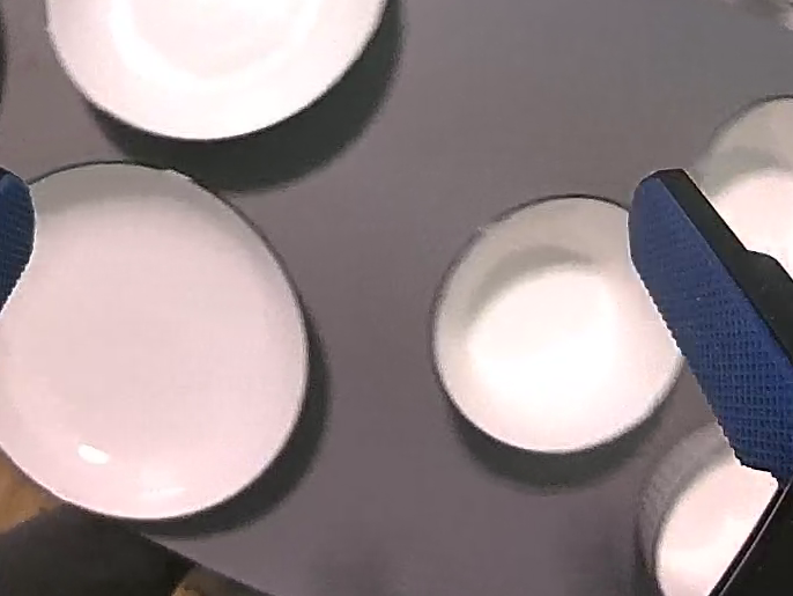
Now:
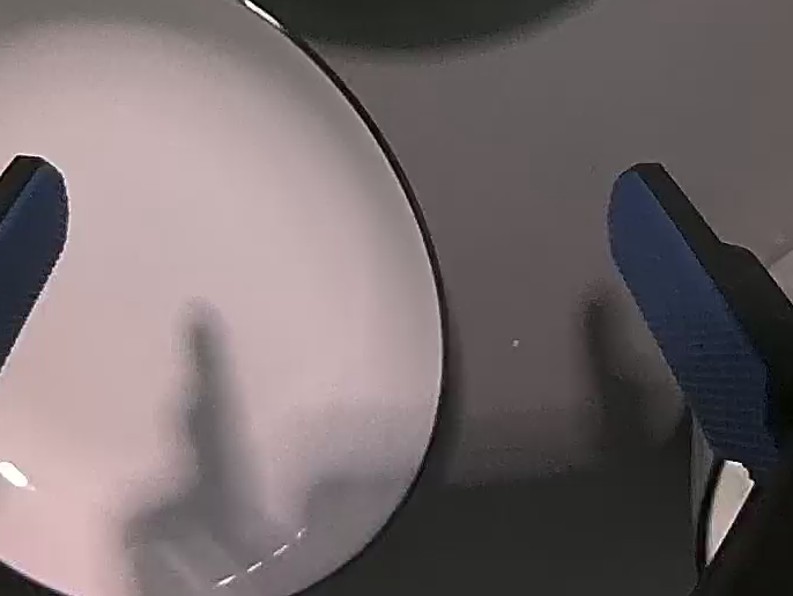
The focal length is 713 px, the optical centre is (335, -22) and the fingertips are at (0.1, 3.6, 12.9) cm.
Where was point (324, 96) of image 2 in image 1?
[227, 219]
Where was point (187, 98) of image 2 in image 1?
[156, 231]
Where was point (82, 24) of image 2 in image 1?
[95, 202]
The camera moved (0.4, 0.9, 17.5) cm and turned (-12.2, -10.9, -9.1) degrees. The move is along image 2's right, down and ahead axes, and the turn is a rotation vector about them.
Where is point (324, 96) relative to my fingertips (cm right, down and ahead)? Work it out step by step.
In image 1: (227, 219)
Lens distortion: too large to triangulate
Estimated depth ≈ 14.1 cm
Right of the camera = (x - centre x) × depth / focal length = (324 - 335) × 14.1 / 713 = -0.2 cm
Down from the camera = (y - centre y) × depth / focal length = (96 - (-22)) × 14.1 / 713 = 2.3 cm
From the fingertips = (right, down, depth) - fingertips = (-0.2, 2.3, 14.1) - (0.1, 3.6, 12.9) = (-0.3, -1.3, 1.2) cm
Is that point where the fingertips would close? maybe
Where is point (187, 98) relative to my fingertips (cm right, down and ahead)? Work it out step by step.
In image 1: (156, 231)
Lens distortion: too large to triangulate
Estimated depth ≈ 16.1 cm
Right of the camera = (x - centre x) × depth / focal length = (187 - 335) × 16.1 / 713 = -3.3 cm
Down from the camera = (y - centre y) × depth / focal length = (98 - (-22)) × 16.1 / 713 = 2.7 cm
From the fingertips = (right, down, depth) - fingertips = (-3.3, 2.7, 16.1) - (0.1, 3.6, 12.9) = (-3.4, -0.9, 3.2) cm
Is that point where the fingertips would close? no
